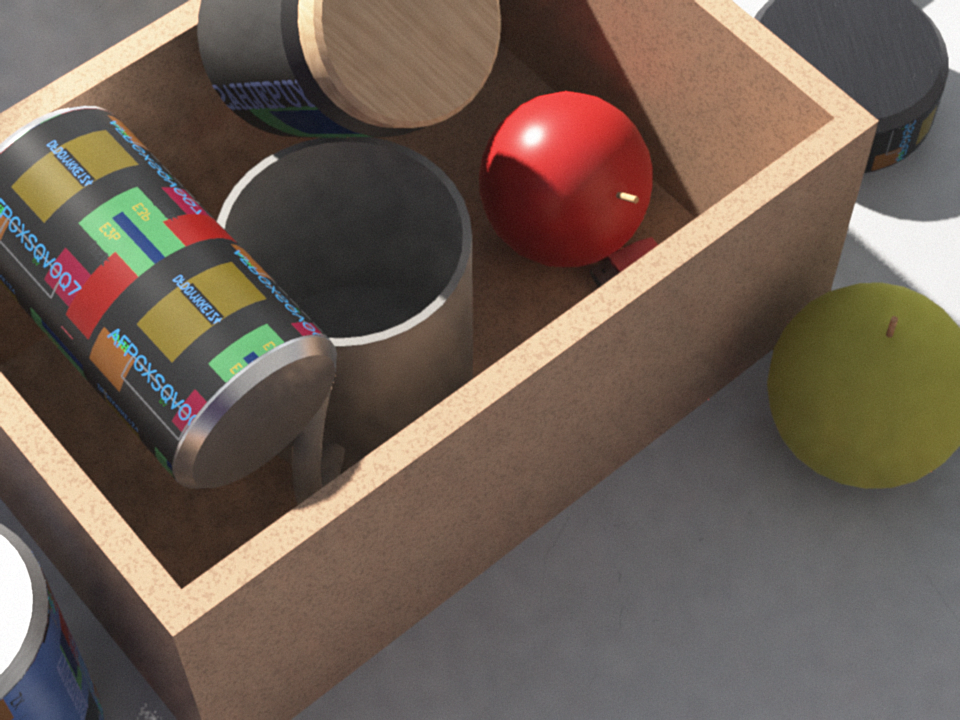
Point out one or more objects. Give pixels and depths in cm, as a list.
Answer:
- mug (361, 277): 75.9 cm

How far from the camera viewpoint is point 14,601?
1.902 feet

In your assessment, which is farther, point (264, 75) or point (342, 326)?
point (342, 326)

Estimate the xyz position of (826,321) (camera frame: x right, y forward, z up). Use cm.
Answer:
(12.5, 68.6, 1.4)

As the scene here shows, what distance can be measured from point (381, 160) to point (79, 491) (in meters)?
0.176

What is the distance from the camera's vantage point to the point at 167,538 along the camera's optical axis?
710 millimetres

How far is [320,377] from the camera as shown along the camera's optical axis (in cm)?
61.2

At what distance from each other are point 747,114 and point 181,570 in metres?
0.269

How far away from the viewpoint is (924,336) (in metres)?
0.678

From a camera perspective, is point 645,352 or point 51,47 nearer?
point 645,352

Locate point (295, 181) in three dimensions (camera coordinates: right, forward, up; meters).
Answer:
(-0.067, 0.697, 0.065)

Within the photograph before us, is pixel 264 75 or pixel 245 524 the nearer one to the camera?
pixel 264 75

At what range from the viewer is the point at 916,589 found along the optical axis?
702 millimetres

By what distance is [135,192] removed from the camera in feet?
1.992

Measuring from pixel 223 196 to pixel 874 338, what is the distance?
0.883ft

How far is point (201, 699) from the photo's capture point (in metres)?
0.609

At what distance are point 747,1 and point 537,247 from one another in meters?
0.191

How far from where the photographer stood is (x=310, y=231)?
72.6cm
